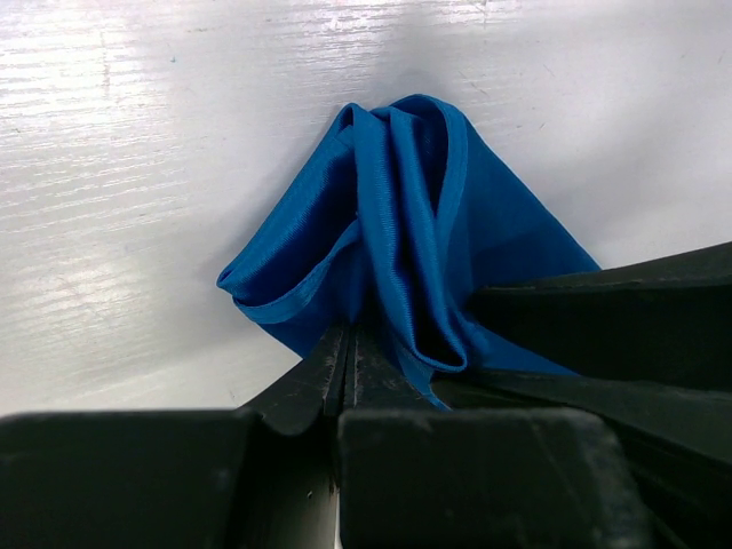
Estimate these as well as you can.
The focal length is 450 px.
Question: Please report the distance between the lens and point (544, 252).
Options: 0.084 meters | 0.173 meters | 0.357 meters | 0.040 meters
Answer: 0.173 meters

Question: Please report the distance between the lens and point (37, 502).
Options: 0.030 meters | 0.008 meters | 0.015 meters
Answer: 0.030 meters

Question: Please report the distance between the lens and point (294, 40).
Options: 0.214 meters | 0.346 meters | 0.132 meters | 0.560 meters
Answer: 0.132 meters

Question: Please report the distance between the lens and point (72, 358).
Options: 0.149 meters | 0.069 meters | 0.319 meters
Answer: 0.149 meters

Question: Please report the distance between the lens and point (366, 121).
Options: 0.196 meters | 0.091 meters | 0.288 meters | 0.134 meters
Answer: 0.134 meters

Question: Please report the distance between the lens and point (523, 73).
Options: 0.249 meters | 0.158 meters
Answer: 0.158 meters

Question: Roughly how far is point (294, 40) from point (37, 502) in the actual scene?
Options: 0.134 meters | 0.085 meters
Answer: 0.134 meters

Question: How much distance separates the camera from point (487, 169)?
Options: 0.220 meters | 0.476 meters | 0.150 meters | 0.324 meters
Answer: 0.150 meters

